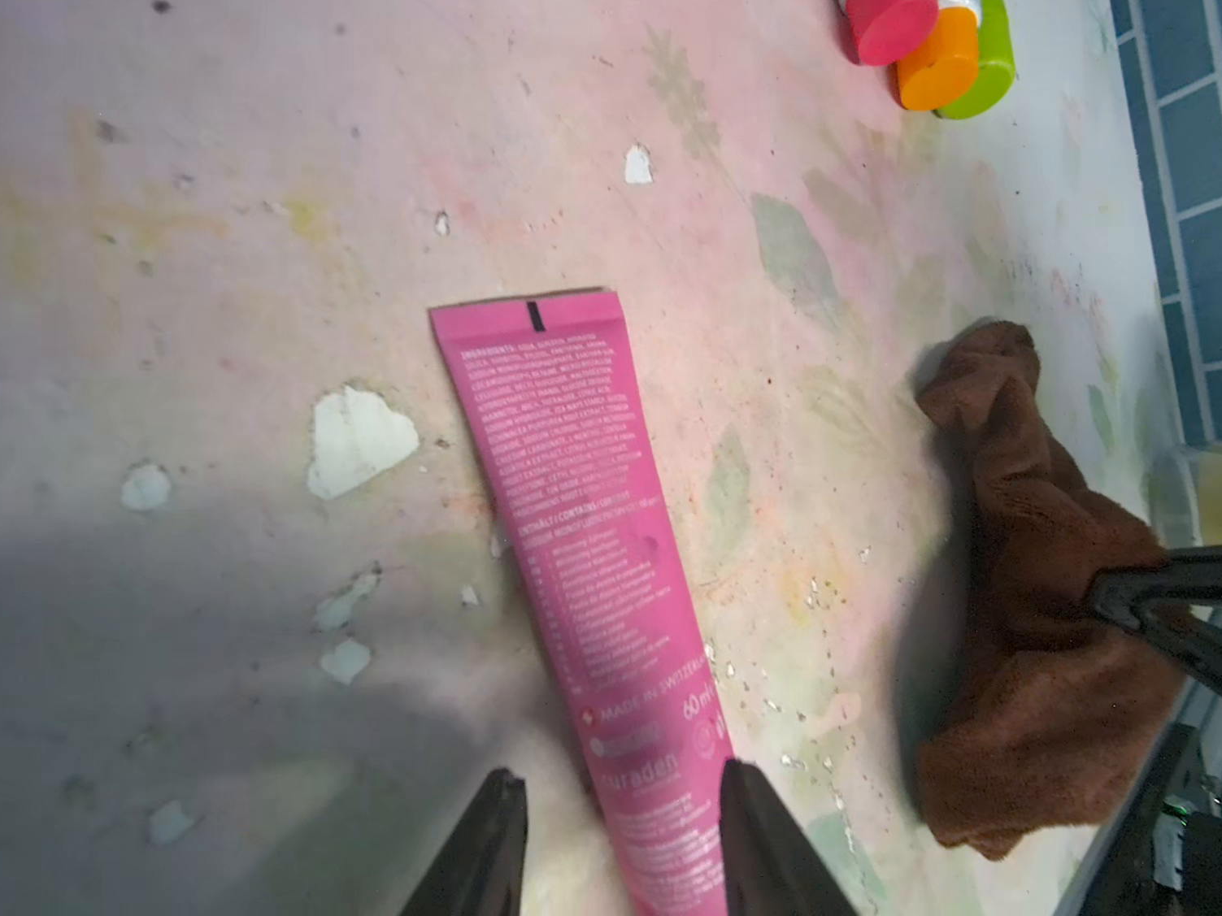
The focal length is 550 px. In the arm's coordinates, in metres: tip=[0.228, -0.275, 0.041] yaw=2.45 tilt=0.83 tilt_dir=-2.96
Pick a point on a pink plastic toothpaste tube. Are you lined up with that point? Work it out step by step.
Pink plastic toothpaste tube: pixel (539, 358)
Going straight down, the gripper lands at: (560, 731)
Offset right in the picture ~ -0.007 m
Offset up in the picture ~ 0.072 m
Picture right, in the arm's axes = (cos(yaw), sin(yaw)) = (cos(2.45), sin(2.45)) = (-0.770, 0.638)
Picture up, in the arm's axes = (-sin(yaw), cos(yaw)) = (-0.638, -0.770)
Move = offset right * picture right + offset up * picture up = -0.007 * (-0.770, 0.638) + 0.072 * (-0.638, -0.770) = (-0.041, -0.060) m
Goal = tip + move = (0.228, -0.275) + (-0.041, -0.060) = (0.187, -0.335) m
Length of the move = sqrt((-0.041)**2 + (-0.060)**2) = 0.073 m
Lined up (within 0.02 m)? 0.073 >= 0.02, so no
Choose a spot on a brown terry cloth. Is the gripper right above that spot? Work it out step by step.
Brown terry cloth: pixel (1059, 710)
Going straight down, the gripper lands at: (560, 731)
Offset right in the picture ~ 0.158 m
Offset up in the picture ~ -0.014 m (measured in the arm's xy plane; from this camera angle, the point appears above the landing spot)
Picture right, in the arm's axes = (cos(yaw), sin(yaw)) = (cos(2.45), sin(2.45)) = (-0.770, 0.638)
Picture up, in the arm's axes = (-sin(yaw), cos(yaw)) = (-0.638, -0.770)
Move = offset right * picture right + offset up * picture up = 0.158 * (-0.770, 0.638) + (-0.014) * (-0.638, -0.770) = (-0.113, 0.112) m
Goal = tip + move = (0.228, -0.275) + (-0.113, 0.112) = (0.115, -0.163) m
Length of the move = sqrt((-0.113)**2 + 0.112**2) = 0.159 m
Lined up (within 0.02 m)? 0.159 >= 0.02, so no
